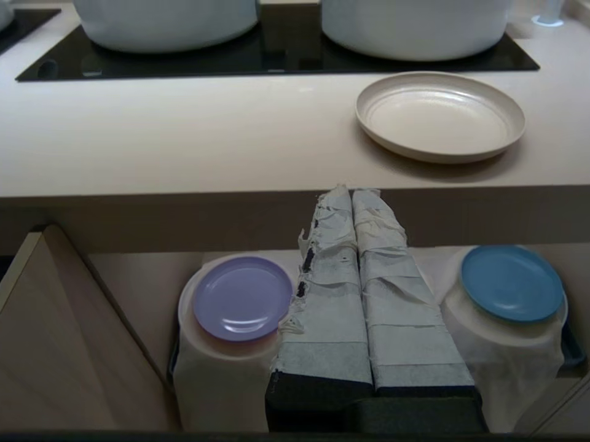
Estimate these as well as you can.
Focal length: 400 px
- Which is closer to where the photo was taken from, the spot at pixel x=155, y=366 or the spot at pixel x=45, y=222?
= spot at pixel x=45, y=222
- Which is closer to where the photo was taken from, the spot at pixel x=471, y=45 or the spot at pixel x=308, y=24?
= spot at pixel x=471, y=45
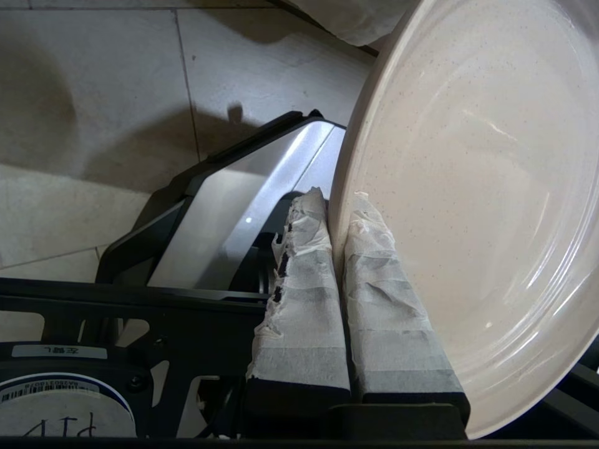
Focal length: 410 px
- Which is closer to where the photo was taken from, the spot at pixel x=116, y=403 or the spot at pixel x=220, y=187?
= spot at pixel x=116, y=403
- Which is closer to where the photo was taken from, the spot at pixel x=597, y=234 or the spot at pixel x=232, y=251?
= spot at pixel x=597, y=234
